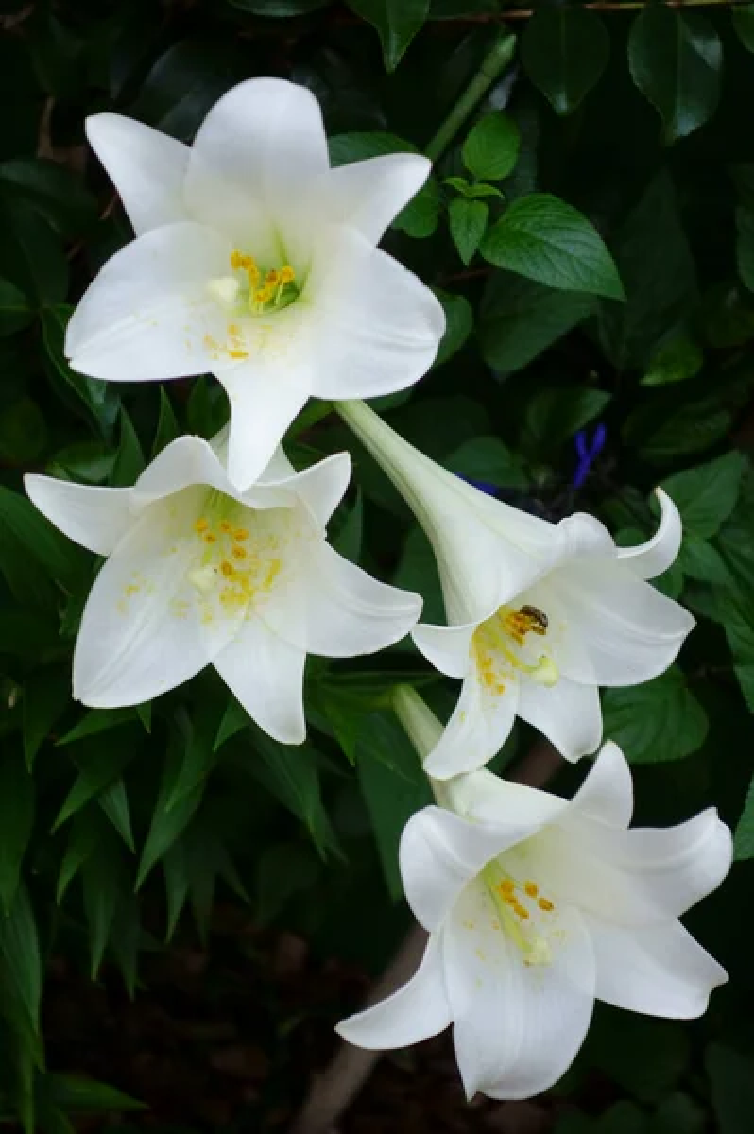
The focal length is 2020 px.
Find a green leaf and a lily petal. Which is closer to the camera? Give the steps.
Green leaf: pixel (649, 278), depth ≈ 76.4 cm
Lily petal: pixel (514, 1000), depth ≈ 61.1 cm
Depths: 61.1 < 76.4
Closer to the camera: lily petal
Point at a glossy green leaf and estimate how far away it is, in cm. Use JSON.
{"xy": [552, 246], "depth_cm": 63.9}
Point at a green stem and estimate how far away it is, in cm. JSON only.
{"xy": [473, 93], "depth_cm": 68.3}
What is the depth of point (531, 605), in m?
0.627
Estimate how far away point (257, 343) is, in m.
0.594
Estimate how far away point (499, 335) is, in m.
0.729
